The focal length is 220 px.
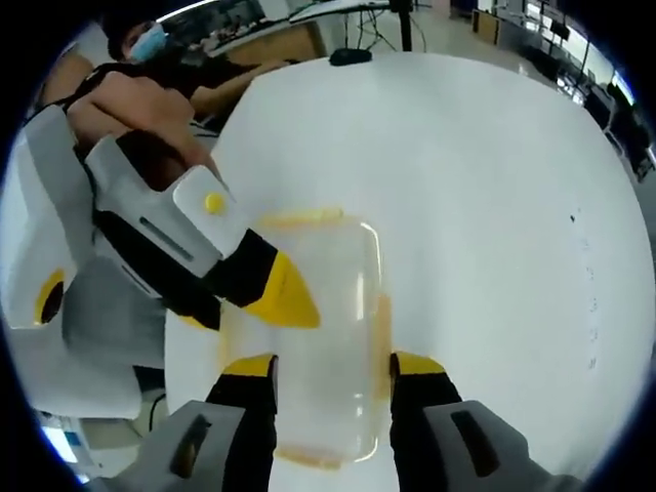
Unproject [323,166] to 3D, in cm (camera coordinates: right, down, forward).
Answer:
(-1.1, -10.7, 25.6)

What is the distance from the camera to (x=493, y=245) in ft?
0.601

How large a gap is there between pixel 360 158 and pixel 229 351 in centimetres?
27.6

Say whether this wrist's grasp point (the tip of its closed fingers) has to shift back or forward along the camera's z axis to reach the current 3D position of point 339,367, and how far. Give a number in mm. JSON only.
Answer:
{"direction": "forward", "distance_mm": 53}

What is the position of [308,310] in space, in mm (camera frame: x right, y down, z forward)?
(-11, 25, 92)

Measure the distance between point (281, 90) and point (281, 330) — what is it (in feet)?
1.494

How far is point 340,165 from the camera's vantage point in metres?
0.251

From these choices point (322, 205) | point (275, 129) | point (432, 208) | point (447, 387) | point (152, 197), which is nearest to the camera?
point (152, 197)

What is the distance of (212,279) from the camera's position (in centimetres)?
6.4

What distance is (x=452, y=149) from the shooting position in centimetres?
23.0

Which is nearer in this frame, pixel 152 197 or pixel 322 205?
pixel 152 197

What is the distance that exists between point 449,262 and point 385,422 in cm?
16.7

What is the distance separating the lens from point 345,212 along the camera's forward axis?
22.9cm

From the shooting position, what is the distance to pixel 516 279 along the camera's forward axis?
0.546 ft

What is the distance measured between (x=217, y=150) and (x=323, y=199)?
256 millimetres

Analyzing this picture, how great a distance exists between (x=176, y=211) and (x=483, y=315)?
23.3 cm

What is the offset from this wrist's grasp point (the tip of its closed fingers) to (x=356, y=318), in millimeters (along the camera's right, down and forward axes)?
(11, 6, 65)

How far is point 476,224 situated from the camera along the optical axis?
19.4cm

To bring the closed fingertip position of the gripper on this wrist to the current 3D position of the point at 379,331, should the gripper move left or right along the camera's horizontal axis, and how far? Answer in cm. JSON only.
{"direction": "right", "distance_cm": 3.2}

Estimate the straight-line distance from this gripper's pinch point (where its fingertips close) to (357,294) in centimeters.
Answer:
7.5

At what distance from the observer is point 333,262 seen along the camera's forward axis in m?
0.214

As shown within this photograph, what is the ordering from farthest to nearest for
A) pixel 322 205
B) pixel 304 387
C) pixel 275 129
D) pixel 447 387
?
pixel 275 129 > pixel 322 205 > pixel 304 387 > pixel 447 387

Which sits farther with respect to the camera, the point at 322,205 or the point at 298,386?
the point at 322,205

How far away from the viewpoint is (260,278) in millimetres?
72

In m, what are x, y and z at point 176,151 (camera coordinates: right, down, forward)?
(-0.056, -0.037, 0.057)

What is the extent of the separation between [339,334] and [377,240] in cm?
9.8

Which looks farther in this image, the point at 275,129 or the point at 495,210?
the point at 275,129
